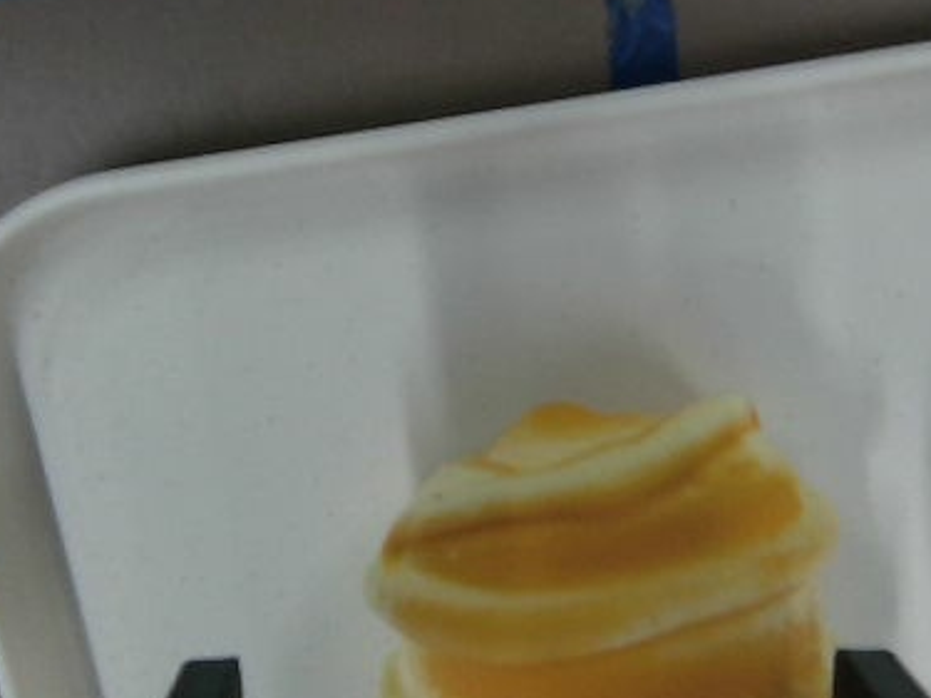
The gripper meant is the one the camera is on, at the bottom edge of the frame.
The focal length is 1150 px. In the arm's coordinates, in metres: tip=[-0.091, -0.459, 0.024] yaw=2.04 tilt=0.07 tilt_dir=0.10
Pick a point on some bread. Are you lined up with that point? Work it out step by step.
Bread: pixel (604, 652)
Spot straight below the gripper: (532, 694)
Error right in the picture ≈ 0.009 m
Error up in the picture ≈ 0.013 m
Picture right, in the arm's axes = (cos(yaw), sin(yaw)) = (cos(2.04), sin(2.04)) = (-0.452, 0.892)
Picture up, in the arm's axes = (-sin(yaw), cos(yaw)) = (-0.892, -0.452)
Move = error right × picture right + error up × picture up = 0.009 × (-0.452, 0.892) + 0.013 × (-0.892, -0.452) = (-0.016, 0.002) m
New position = tip + move = (-0.091, -0.459) + (-0.016, 0.002) = (-0.107, -0.457) m
Length of the move = √((-0.016)² + 0.002²) = 0.016 m
Lined up (within 0.02 m)? 0.016 < 0.02, so yes
